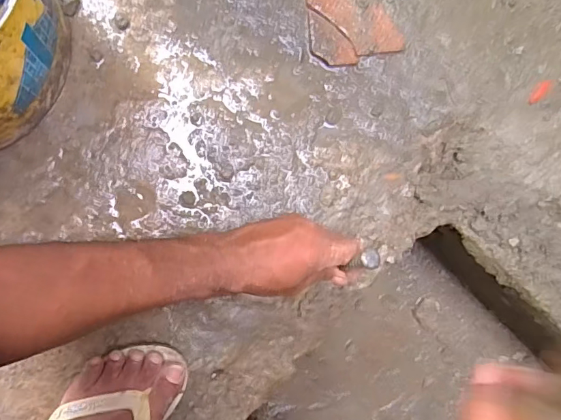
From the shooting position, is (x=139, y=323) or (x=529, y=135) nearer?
(x=139, y=323)

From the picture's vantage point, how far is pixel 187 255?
388 mm

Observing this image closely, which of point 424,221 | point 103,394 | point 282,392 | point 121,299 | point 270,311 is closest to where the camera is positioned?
point 121,299

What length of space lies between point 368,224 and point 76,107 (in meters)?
0.380

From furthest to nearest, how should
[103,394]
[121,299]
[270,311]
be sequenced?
[270,311] → [103,394] → [121,299]

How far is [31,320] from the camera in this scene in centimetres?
29.9

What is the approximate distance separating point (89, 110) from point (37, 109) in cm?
5.6

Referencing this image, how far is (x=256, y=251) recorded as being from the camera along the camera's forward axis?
0.407m

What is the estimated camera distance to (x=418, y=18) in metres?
0.569

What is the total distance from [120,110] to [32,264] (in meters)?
0.263

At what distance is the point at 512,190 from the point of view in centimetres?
60.0

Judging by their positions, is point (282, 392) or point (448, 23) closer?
point (448, 23)

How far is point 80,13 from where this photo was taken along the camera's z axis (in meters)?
0.508

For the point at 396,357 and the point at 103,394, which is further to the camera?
the point at 396,357

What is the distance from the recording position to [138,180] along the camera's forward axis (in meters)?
0.522

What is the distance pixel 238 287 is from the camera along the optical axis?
1.331 feet

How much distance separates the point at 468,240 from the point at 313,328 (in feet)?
0.780

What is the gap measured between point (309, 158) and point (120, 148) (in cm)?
22.2

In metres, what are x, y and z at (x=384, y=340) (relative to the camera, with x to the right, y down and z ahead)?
(0.175, 0.221, 0.817)

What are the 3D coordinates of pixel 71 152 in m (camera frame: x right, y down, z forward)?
(-0.239, -0.065, 0.510)

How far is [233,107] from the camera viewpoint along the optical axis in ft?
1.770

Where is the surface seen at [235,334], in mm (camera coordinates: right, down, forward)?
(-53, 144, 545)

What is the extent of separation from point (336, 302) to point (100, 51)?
419 mm
